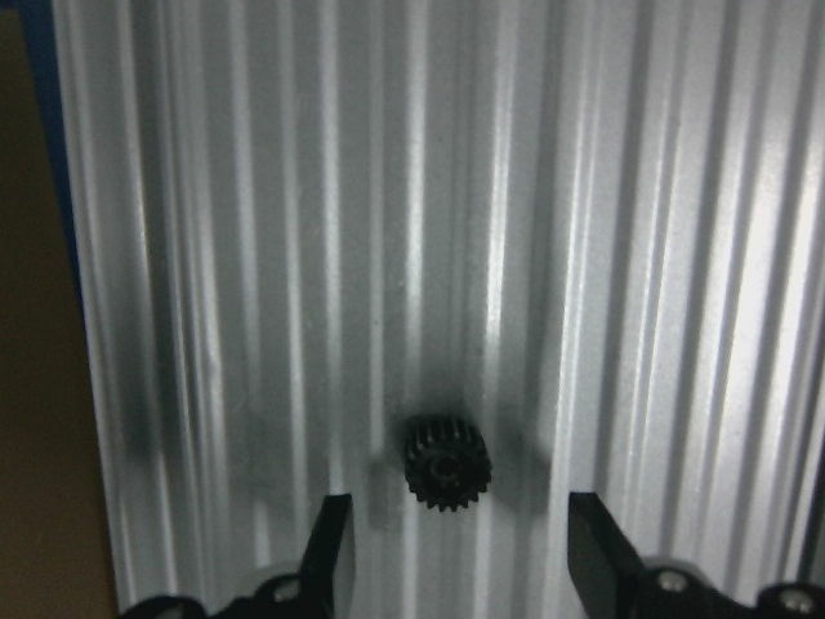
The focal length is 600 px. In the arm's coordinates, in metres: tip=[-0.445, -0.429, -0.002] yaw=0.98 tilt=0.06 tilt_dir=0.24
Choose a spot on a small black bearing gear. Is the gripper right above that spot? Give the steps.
Small black bearing gear: at (447, 467)
Where the gripper would land: (458, 523)
Offset right in the picture ≈ -0.003 m
Offset up in the picture ≈ 0.019 m
Picture right, in the arm's axes = (cos(yaw), sin(yaw)) = (cos(0.98), sin(0.98)) = (0.557, 0.830)
Picture up, in the arm's axes = (-sin(yaw), cos(yaw)) = (-0.830, 0.557)
Move = offset right × picture right + offset up × picture up = -0.003 × (0.557, 0.830) + 0.019 × (-0.830, 0.557) = (-0.017, 0.008) m
Goal = tip + move = (-0.445, -0.429) + (-0.017, 0.008) = (-0.462, -0.421) m
Length of the move = √((-0.017)² + 0.008²) = 0.019 m
Lined up (within 0.02 m)? 0.019 < 0.02, so yes
